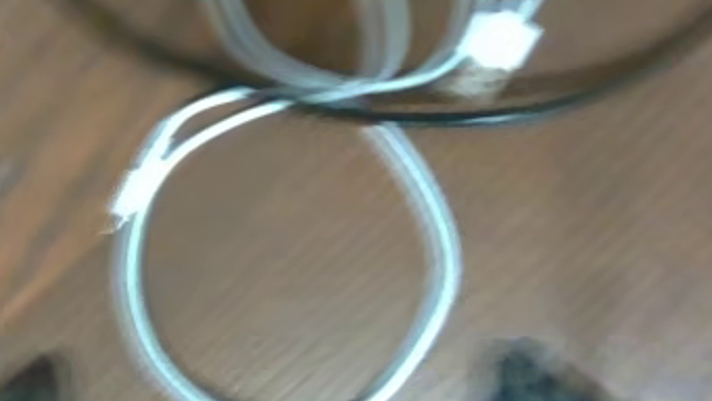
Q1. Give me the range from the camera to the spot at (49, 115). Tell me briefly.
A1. Somewhere near 22 cm.

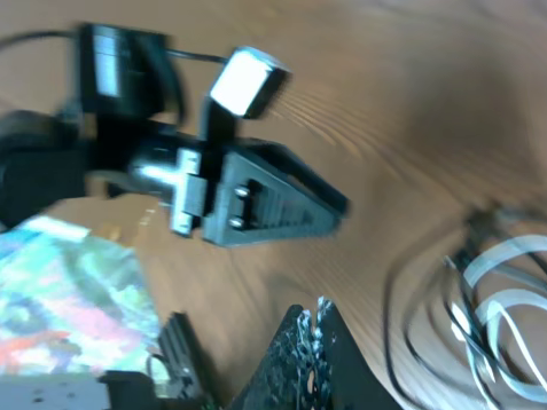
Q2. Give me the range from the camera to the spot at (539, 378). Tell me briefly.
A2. Somewhere near 27 cm.

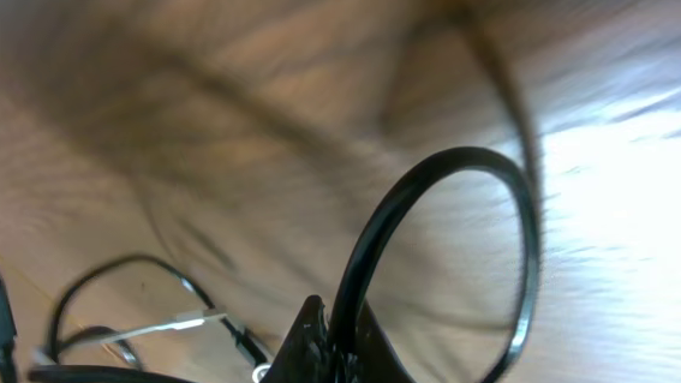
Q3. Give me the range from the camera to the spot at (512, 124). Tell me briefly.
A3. Somewhere near 9 cm.

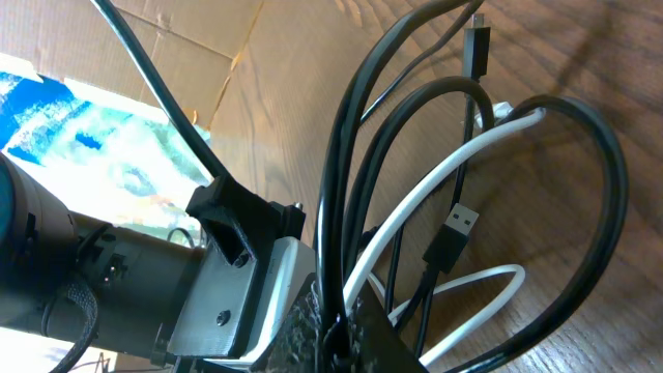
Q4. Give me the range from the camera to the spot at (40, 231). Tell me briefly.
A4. Somewhere near 11 cm.

